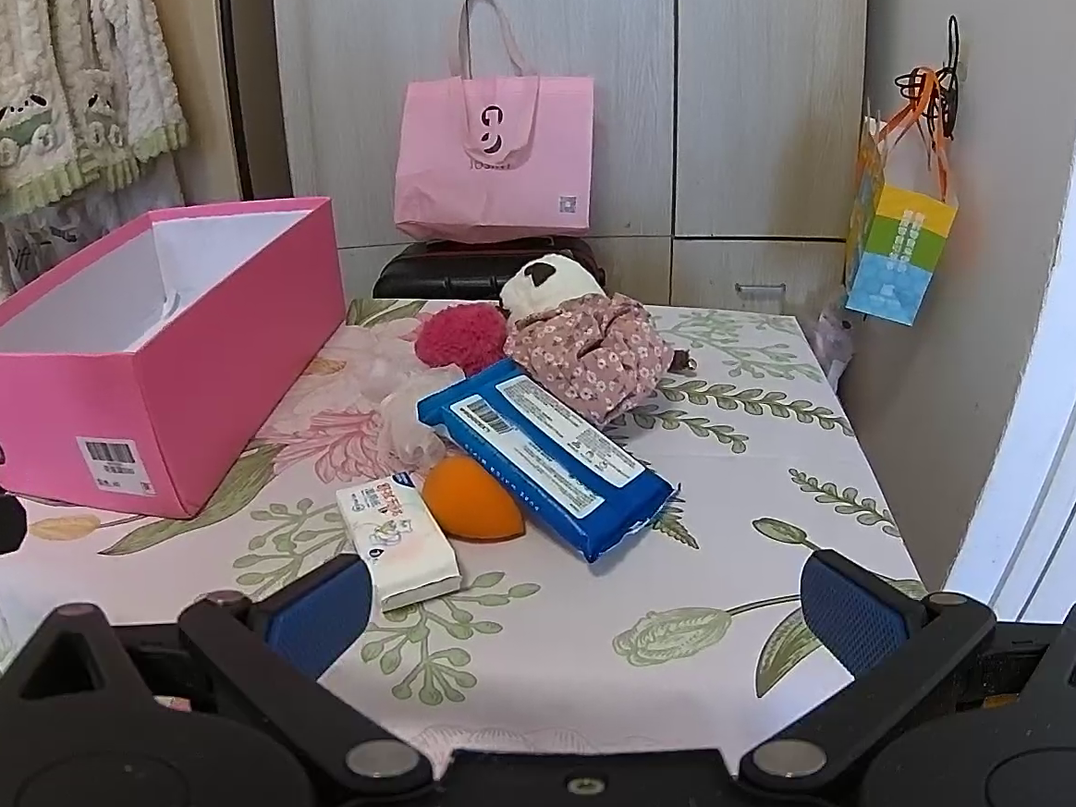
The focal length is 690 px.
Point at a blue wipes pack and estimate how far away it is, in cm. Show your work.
Pixel: (580, 485)
Edge pixels: (457, 384), (637, 529)
Size in the image = √((637 − 457)² + (529 − 384)²) = 231 px
Physical size ≈ 12.6 cm
Depth = focal length × physical size / size in the image = 690 × 12.6 / 231 = 37.6 cm
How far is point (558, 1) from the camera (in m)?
1.004
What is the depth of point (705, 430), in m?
0.439
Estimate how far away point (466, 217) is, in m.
1.043
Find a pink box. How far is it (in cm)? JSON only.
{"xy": [123, 381], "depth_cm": 29.9}
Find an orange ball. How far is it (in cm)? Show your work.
Pixel: (462, 494)
Edge pixels: (441, 462), (496, 540)
Size in the image = √((496 − 441)² + (540 − 462)²) = 95 px
Physical size ≈ 4.8 cm
Depth = focal length × physical size / size in the image = 690 × 4.8 / 95 = 34.9 cm
